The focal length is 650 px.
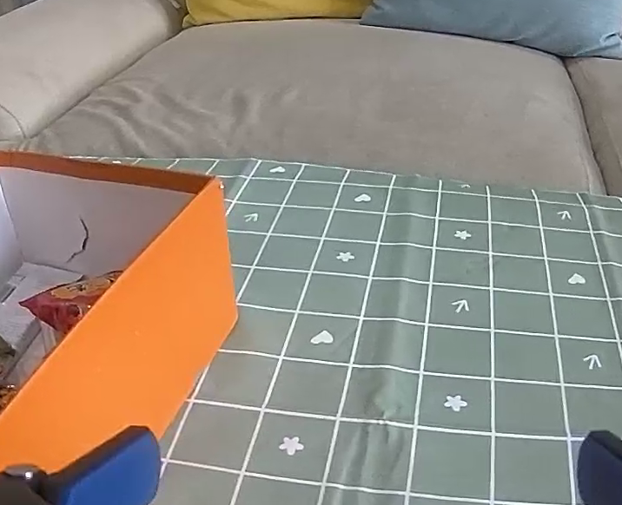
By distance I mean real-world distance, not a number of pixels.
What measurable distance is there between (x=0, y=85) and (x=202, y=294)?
645mm

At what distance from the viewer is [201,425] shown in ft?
1.278

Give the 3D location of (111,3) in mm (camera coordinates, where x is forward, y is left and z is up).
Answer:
(1135, 386, 474)

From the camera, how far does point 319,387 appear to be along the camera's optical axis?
1.353 feet

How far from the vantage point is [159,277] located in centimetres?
35.5

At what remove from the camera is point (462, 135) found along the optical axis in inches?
28.49

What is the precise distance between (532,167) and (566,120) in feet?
0.504

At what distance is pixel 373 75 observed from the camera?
2.795 ft

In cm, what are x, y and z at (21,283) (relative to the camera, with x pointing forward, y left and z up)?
(48.9, 23.5, -2.3)

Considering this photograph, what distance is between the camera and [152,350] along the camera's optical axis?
0.359 m

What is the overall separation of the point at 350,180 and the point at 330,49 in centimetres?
37.4

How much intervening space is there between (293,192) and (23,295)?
27.2 centimetres

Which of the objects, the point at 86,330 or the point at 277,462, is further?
the point at 277,462

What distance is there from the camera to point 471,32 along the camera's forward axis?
1002mm

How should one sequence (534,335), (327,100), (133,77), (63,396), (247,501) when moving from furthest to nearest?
1. (133,77)
2. (327,100)
3. (534,335)
4. (247,501)
5. (63,396)

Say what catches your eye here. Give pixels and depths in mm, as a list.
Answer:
- green checked cloth [468, 321]: 459 mm
- beige sofa [381, 104]: 782 mm

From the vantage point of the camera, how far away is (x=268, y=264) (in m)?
0.528

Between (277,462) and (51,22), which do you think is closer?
(277,462)
